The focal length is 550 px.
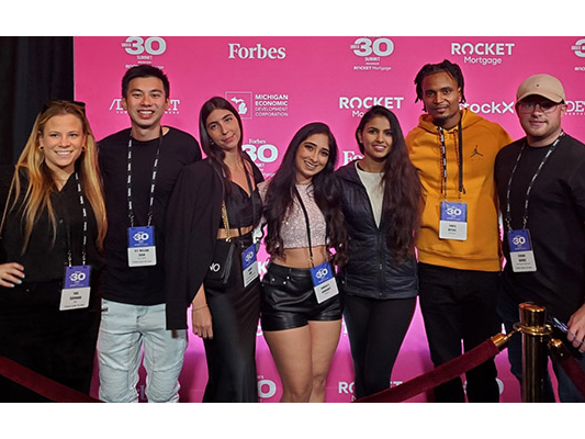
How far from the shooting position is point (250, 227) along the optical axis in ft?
9.56

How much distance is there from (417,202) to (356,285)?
21.8 inches

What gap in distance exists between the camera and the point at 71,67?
10.4ft

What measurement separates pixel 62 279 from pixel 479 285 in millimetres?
2173

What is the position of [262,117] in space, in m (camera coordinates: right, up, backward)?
(-0.17, 0.59, -3.18)

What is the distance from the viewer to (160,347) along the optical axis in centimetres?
297

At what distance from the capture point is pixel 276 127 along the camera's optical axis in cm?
319

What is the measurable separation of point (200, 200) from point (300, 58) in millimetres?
1038

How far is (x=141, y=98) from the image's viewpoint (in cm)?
289

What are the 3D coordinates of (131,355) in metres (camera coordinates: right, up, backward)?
(-0.87, -0.73, -2.99)

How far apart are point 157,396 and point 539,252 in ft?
7.02

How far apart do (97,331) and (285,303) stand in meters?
1.02

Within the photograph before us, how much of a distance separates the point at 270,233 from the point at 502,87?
5.29 feet

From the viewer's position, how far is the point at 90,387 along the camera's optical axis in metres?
3.11

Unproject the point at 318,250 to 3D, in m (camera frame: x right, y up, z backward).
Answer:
(0.14, -0.16, -2.88)

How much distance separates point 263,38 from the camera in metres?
3.13

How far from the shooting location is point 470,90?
319 cm

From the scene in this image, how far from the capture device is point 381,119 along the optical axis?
9.47 feet
